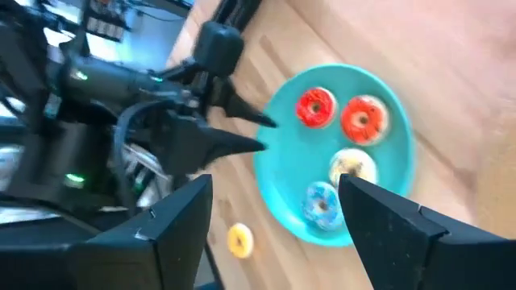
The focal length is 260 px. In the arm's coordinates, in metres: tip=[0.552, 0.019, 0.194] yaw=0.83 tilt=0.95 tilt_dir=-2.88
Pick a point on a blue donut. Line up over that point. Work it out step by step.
Blue donut: pixel (321, 204)
Going straight down, the gripper lands at: (433, 179)
Gap right in the picture: about -0.102 m
Gap up in the picture: about -0.029 m
Picture right, in the arm's axes = (cos(yaw), sin(yaw)) = (cos(0.83), sin(0.83)) = (0.675, 0.738)
Picture up, in the arm's axes = (-sin(yaw), cos(yaw)) = (-0.738, 0.675)
Move = gap right * picture right + gap up * picture up = -0.102 * (0.675, 0.738) + (-0.029) * (-0.738, 0.675) = (-0.047, -0.095) m
New position = tip + move = (0.552, 0.019) + (-0.047, -0.095) = (0.505, -0.076) m
Length of the move = sqrt((-0.047)^2 + (-0.095)^2) = 0.106 m
Lined up before moving (within 0.02 m)? 0.106 >= 0.02, so no
